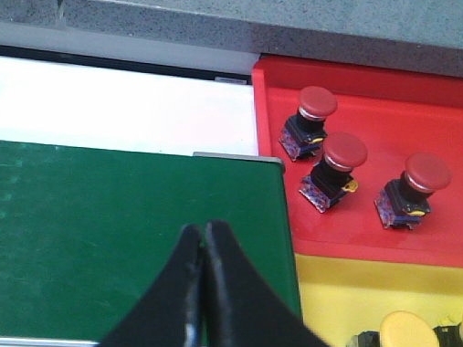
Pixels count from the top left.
Forward distance along the approach axis, fingertips to the yellow button located at (408,341)?
0.123 m.

Forward distance along the approach axis, fingertips to the yellow tray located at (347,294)?
0.212 m.

Which direction and how far sideways to align the fingertips with the yellow tray?
Right by 0.117 m.

how much do we shift the wrist sideways to center the fingers on the yellow button located at (408,341)
Right by 0.125 m.

How much up-down offset separates the yellow button located at (408,341) from the TCP's approach line in the tool frame?
Down by 0.149 m.

